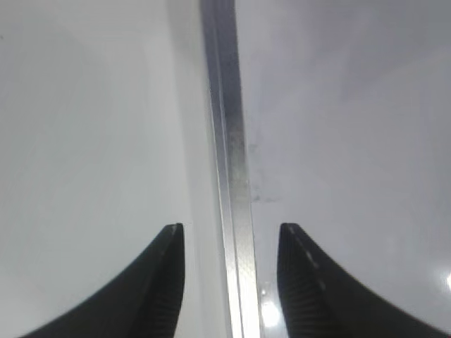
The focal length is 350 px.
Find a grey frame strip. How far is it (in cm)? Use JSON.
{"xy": [218, 12], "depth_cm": 17.9}
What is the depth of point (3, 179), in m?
0.19
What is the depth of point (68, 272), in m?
0.20
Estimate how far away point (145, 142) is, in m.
0.19
